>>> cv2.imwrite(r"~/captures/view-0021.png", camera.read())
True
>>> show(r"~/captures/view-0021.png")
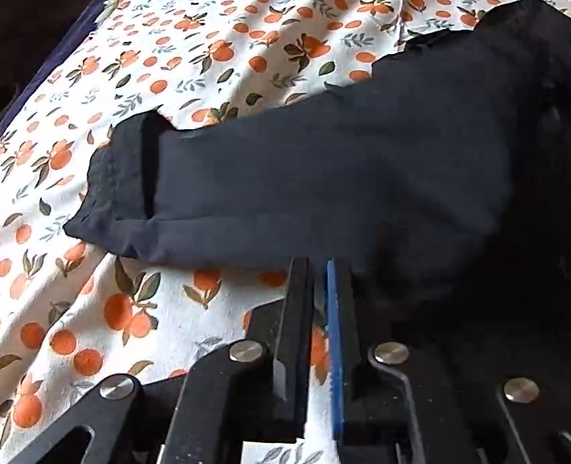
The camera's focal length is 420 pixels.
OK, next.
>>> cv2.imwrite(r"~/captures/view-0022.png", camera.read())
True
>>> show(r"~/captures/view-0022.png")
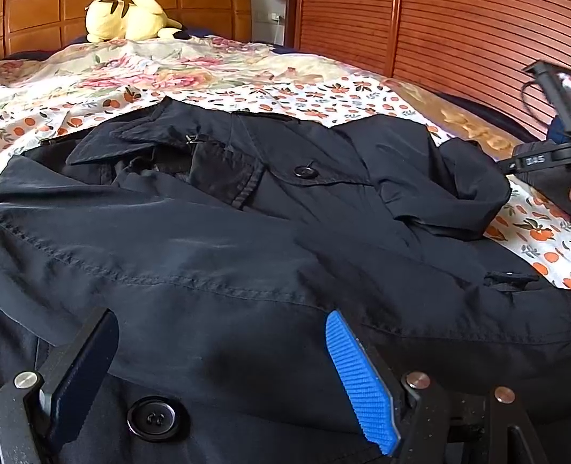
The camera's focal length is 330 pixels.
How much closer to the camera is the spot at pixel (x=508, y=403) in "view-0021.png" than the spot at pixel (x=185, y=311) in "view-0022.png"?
10.1 centimetres
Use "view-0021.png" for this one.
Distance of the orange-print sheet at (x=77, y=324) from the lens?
around 25.7 centimetres
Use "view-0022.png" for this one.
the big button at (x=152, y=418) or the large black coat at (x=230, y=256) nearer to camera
the big button
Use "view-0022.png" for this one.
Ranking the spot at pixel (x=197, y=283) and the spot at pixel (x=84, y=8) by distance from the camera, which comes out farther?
the spot at pixel (x=84, y=8)
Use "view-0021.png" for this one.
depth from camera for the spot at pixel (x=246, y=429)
around 7.0 centimetres
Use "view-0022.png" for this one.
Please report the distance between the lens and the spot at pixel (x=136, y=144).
around 33.0 centimetres
